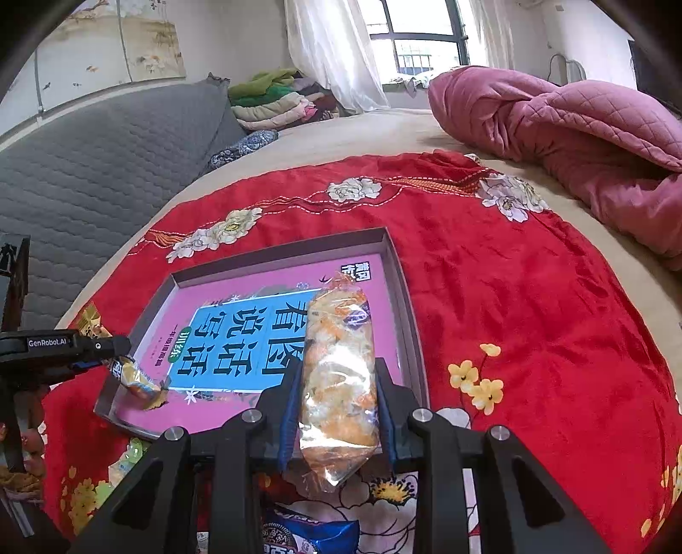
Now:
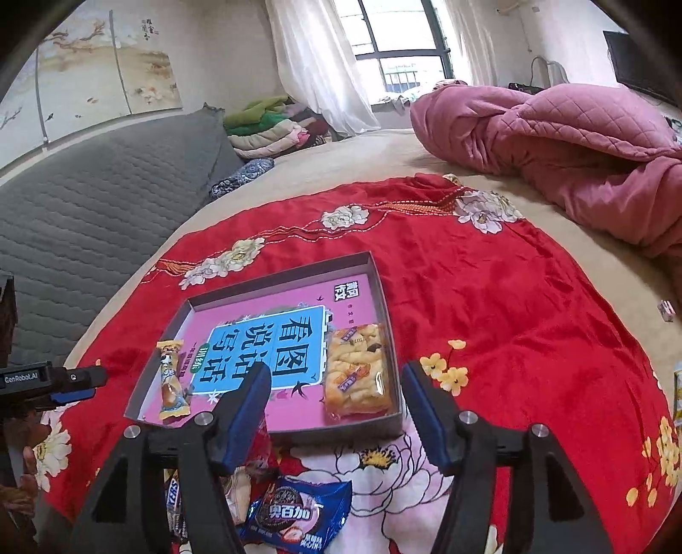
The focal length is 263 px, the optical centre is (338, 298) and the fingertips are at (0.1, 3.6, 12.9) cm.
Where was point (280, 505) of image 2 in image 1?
[268, 545]
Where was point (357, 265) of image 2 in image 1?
[369, 243]
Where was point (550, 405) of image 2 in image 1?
[586, 428]
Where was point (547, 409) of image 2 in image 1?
[582, 432]
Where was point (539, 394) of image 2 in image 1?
[575, 414]
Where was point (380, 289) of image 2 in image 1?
[400, 273]
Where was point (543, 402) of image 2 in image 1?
[579, 423]
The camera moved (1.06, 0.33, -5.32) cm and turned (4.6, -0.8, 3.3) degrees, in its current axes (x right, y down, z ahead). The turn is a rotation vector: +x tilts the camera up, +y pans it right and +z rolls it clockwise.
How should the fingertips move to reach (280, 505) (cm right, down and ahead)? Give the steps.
Match in image 1: (268, 545)
Lens distortion: too large to triangulate
Estimated depth ≈ 13.5 cm
Right of the camera ≈ -4.0 cm
Down from the camera ≈ 14.2 cm
From the fingertips = (right, down, depth) − fingertips = (-4.0, 14.2, 13.5) − (0.1, 3.6, 12.9) = (-4.1, 10.6, 0.6) cm
Between the fingers? no
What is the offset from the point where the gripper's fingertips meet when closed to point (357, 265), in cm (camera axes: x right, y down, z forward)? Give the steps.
Match in image 1: (369, 243)
Lens distortion: small
With the camera's turn undone = (369, 243) rotated by (-4.6, 0.8, -3.3) degrees = (370, 263)
Parallax in x = 370 − 357 = 13 px
Pixels from centre = 370 − 338 = 32 px
Depth = (focal length × move right − pixels from centre × move ahead) / parallax = (263 × 1.06 − 32 × (-5.32)) / 13 = (278.78 − (-170.24)) / 13 = 449.02 / 13 = 34.5 cm
Right of the camera = (x − centre x) × depth / focal length = (357 − 338) × 34.5 / 263 = 2.5 cm
Down from the camera = (y − centre y) × depth / focal length = (265 − 298) × 34.5 / 263 = -4.3 cm
From the fingertips = (right, down, depth) − fingertips = (2.5, -4.3, 34.5) − (0.1, 3.6, 12.9) = (2.4, -7.9, 21.6) cm
Between the fingers? no
